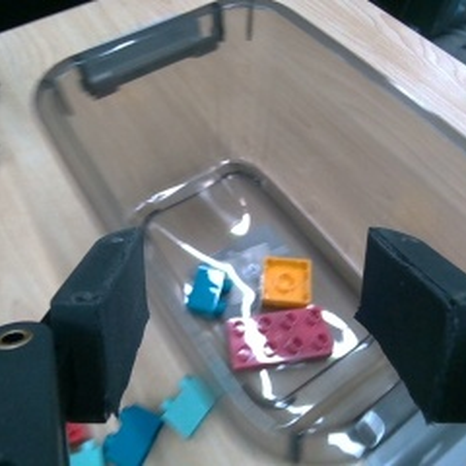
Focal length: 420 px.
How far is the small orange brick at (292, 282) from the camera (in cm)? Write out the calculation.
Actual span ≈ 3.2 cm
Edges: (263, 282), (311, 282)
Span in pixels = 311 - 263 = 48 px
Depth = focal length · actual span / span in pixels = 420 · 3.2 / 48 = 28.0 cm
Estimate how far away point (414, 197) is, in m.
0.24
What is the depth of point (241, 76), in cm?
30.1
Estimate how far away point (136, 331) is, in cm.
8.9
